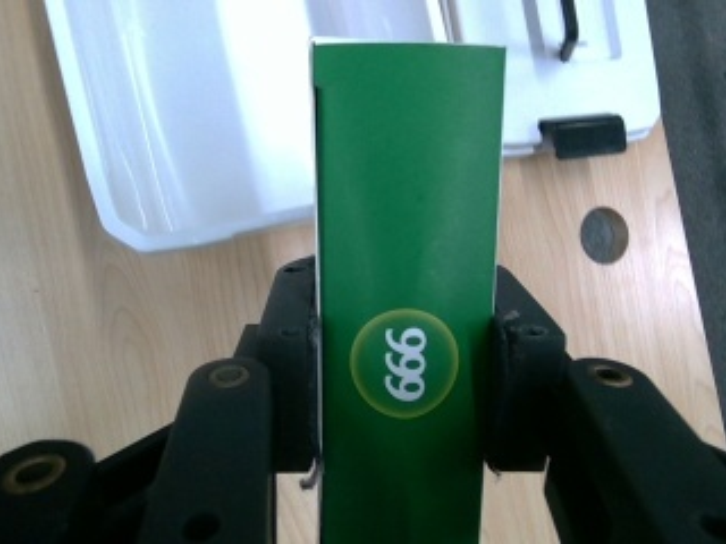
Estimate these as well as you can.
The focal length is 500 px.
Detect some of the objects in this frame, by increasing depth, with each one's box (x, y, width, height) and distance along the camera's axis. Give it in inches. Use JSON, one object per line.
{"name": "white plastic tray", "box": [45, 0, 400, 252], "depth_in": 13.5}
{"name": "white plastic tray", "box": [442, 0, 218, 156], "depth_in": 15.4}

